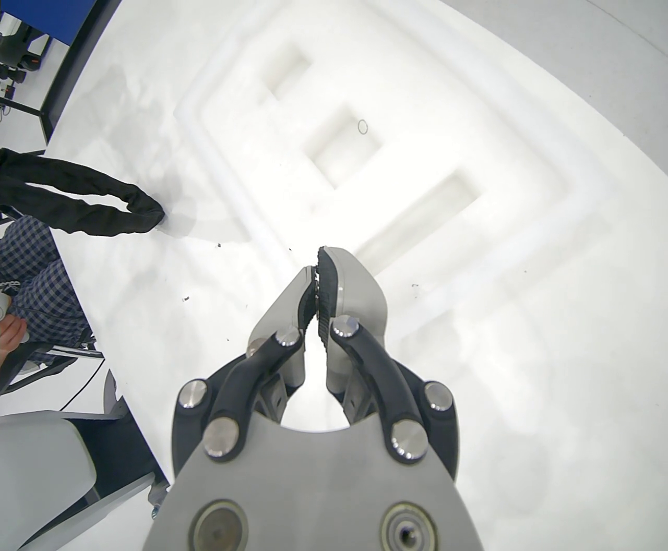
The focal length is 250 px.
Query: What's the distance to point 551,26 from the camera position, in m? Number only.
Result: 0.155
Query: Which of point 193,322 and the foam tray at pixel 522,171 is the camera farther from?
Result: point 193,322
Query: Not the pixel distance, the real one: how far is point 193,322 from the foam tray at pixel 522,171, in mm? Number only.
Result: 344
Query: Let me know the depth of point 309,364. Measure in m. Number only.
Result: 0.242
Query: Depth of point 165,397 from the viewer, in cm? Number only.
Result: 31.9
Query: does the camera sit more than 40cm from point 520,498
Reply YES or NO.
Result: NO
